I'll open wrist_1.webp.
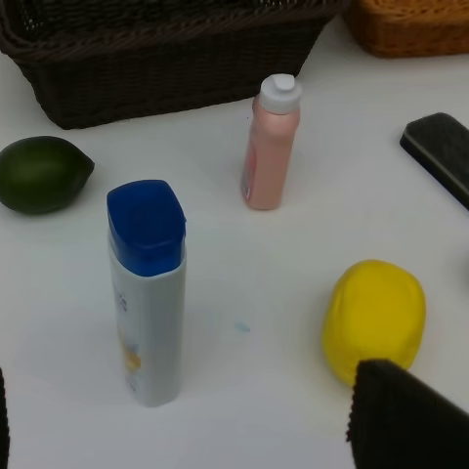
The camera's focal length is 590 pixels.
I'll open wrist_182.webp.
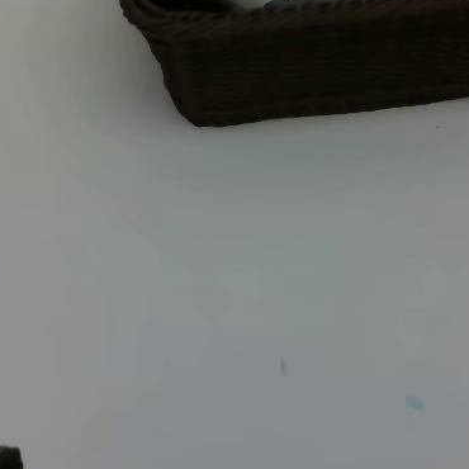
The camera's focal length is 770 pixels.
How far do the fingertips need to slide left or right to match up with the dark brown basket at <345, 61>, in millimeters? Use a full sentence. The left/right gap between the gripper fingers and the dark brown basket at <345, 61> measures 61 millimeters to the right.
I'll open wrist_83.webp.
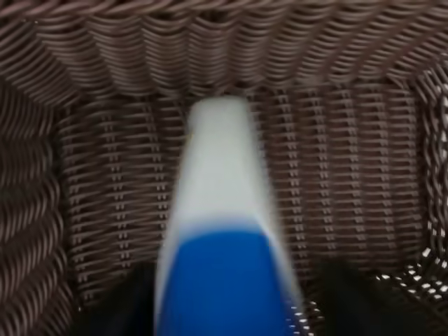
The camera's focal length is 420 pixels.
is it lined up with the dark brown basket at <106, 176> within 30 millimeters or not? no
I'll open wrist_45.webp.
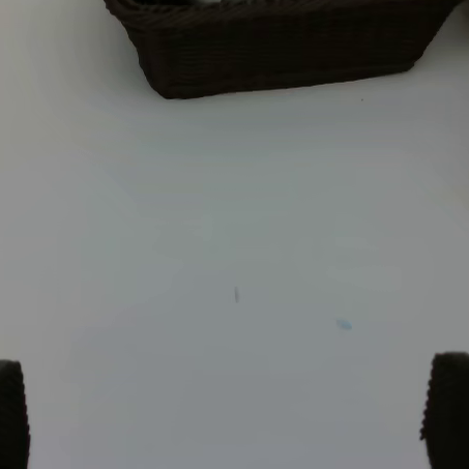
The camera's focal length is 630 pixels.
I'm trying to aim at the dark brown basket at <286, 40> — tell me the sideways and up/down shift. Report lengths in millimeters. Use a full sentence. To point right at the dark brown basket at <286, 40>, I need to shift 60 millimeters to the right and 15 millimeters up.
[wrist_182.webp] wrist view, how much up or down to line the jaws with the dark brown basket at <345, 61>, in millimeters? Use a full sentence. For the arm to point straight at the dark brown basket at <345, 61>, its up/down shift in the gripper's own frame is 10 millimeters up.
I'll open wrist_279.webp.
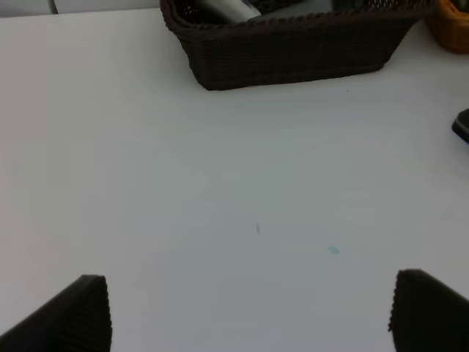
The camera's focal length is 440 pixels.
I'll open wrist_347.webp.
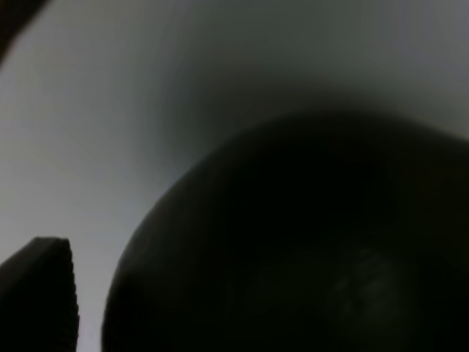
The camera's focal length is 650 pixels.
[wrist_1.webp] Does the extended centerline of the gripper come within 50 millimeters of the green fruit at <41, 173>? no
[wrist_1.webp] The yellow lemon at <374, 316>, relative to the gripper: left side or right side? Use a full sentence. Relative to the gripper, the yellow lemon at <374, 316> is on the right.
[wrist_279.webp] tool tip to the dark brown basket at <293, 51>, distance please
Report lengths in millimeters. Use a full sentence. From the fingertips, the distance to the dark brown basket at <293, 51> comes to 422 millimeters.
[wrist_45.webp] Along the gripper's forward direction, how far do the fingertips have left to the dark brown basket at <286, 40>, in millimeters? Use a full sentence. In the gripper's forward direction, the gap from the tips to the dark brown basket at <286, 40> measures 414 millimeters.
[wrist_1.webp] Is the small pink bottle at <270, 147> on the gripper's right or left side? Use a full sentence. Horizontally, the small pink bottle at <270, 147> is offset from the gripper to the right.
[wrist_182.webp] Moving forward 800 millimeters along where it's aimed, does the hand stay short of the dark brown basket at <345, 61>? no
